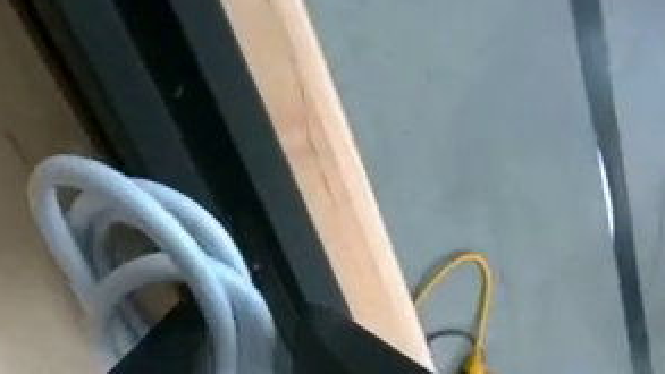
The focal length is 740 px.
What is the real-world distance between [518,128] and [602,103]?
252 mm

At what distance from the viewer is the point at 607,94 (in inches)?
65.58

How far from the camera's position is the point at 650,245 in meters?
1.960

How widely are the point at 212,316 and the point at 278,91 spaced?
38mm

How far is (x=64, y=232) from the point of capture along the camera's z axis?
0.099 meters

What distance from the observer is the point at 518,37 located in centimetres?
144.3

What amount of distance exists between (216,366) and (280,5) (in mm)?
54

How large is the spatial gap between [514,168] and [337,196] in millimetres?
1453

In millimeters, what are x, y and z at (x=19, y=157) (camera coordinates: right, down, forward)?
(-46, -4, 103)

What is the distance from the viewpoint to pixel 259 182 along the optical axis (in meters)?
0.108

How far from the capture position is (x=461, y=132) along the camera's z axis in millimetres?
1419

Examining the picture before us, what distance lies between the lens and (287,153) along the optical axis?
0.392 feet

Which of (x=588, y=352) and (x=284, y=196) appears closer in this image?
(x=284, y=196)

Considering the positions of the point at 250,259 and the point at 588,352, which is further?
the point at 588,352

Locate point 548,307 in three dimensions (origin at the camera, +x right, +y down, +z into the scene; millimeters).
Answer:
(470, 271, 1760)

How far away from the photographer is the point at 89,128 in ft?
0.348

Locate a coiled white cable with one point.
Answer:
(155, 255)
